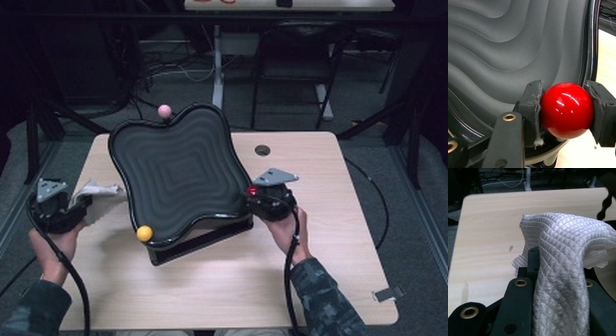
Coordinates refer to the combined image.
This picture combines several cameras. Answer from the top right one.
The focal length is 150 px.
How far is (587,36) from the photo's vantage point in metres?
0.153

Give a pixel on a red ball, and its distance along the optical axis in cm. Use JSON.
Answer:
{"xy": [566, 110], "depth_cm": 8.1}

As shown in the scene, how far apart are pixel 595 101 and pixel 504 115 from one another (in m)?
0.049

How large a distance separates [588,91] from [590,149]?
0.486ft

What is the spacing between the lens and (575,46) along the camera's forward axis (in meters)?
0.158

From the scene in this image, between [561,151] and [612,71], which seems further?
[612,71]

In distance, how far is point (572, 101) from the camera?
0.269ft

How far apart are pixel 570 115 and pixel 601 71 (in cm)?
25.4

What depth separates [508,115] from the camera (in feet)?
0.241

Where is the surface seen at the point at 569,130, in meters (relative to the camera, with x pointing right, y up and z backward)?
(0.020, -0.025, -0.081)

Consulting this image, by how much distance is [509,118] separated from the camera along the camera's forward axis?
73mm

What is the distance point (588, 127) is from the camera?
3.28 inches

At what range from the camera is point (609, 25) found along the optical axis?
1608 mm

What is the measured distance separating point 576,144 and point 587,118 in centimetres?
14.6

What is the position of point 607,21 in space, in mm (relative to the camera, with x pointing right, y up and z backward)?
(881, 729, -1666)

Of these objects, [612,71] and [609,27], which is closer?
[612,71]

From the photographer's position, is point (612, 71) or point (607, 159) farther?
point (612, 71)

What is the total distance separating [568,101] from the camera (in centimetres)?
8.2
